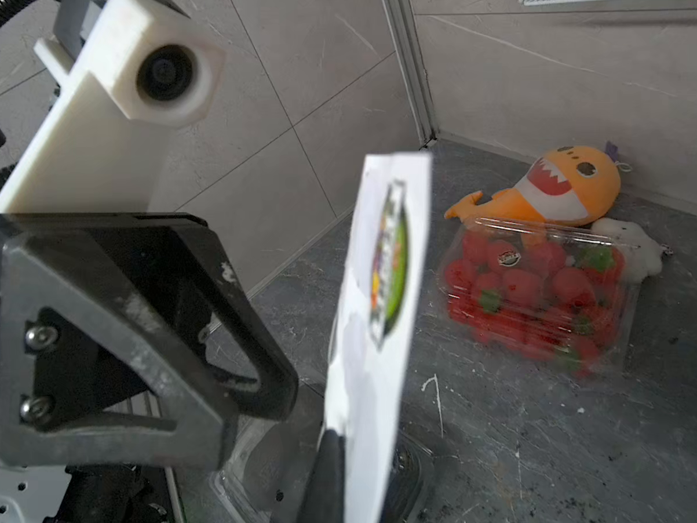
Along the approach direction, how far must the gripper still advance to reach the strawberry box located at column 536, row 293? [centimetres]
Depth-wise, along the approach, the strawberry box lies in front of the fingers by 29.8 centimetres.

Would the gripper have to move left or right to meet the strawberry box?
Relative to my fingers, the strawberry box is on my right.

